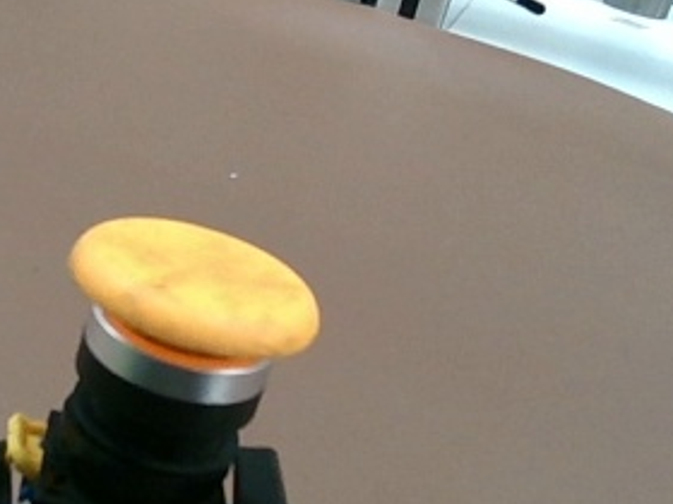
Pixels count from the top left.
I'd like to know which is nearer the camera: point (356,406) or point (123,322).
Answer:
point (123,322)
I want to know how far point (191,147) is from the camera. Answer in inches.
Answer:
14.4 inches
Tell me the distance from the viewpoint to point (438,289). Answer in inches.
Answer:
12.5 inches
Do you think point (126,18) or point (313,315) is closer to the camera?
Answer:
point (313,315)
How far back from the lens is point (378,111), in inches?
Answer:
17.8 inches
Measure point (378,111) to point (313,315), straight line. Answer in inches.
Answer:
12.7 inches
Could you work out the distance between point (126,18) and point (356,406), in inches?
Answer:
12.5 inches
